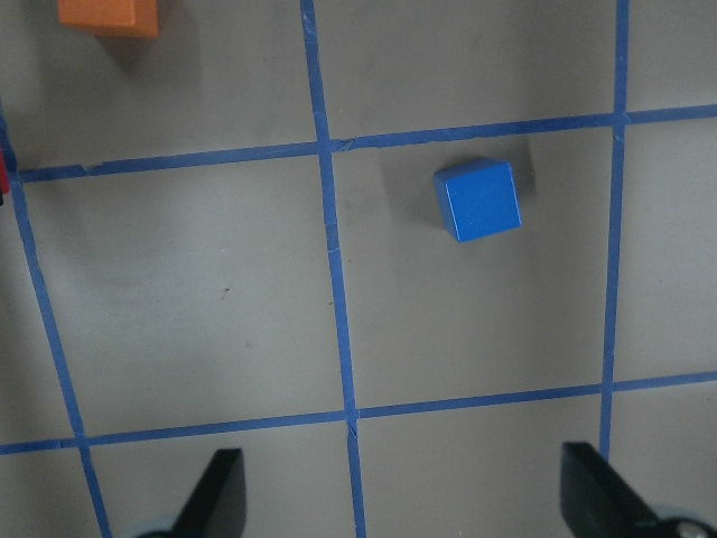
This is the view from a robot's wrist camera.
Q1. Operator question: is the blue block to the gripper's left in this view? Return a boolean.
A1. false

Q2. What's the forward offset of the blue block from the fingertips along the tool axis?
A2. 22.8 cm

Q3. Should the arm shift up or down, in the image from its camera, to be aimed at the blue block?
A3. up

